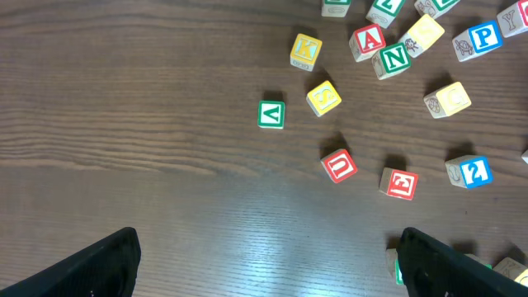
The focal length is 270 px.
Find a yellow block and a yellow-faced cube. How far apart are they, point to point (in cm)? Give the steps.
Yellow block: pixel (426, 31), depth: about 30.0 cm
Yellow-faced cube: pixel (323, 98), depth: about 31.2 cm
Gap across the image: about 13.6 cm
Depth gap = 31.2 - 30.0 = 1.2 cm
Total distance = sqrt(gap across the image^2 + depth gap^2) = sqrt(13.6^2 + 1.2^2) = 13.7 cm
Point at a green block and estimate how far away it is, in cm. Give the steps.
Location: (272, 108)
Edges: (270, 128), (272, 102)
Size in pixels = sqrt((272 - 270)^2 + (128 - 102)^2) = 26 px
Actual size: about 3.1 cm
Distance from the camera = focal length * actual size / size in pixels = 270 * 3.1 / 26 = 32.2 cm
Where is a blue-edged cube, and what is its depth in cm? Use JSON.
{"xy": [470, 173], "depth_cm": 29.8}
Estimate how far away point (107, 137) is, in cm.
37.0
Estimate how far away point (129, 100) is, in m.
0.367
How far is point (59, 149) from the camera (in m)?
0.377
